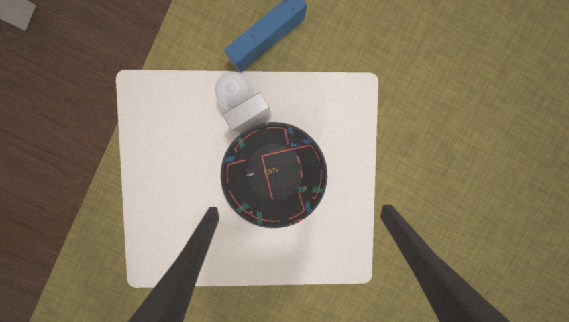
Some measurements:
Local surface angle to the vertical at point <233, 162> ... 30°
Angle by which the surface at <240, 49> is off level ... 0°
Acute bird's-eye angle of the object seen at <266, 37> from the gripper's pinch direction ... 38°
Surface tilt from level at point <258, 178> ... 0°
